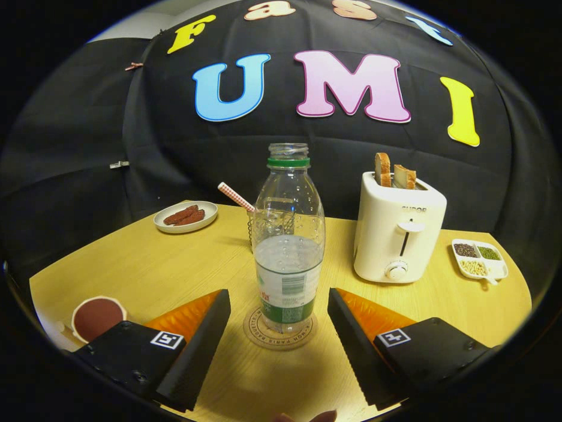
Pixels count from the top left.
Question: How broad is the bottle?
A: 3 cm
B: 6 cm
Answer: B

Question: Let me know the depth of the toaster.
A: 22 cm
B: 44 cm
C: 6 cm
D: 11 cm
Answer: A

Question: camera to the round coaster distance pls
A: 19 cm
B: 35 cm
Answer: A

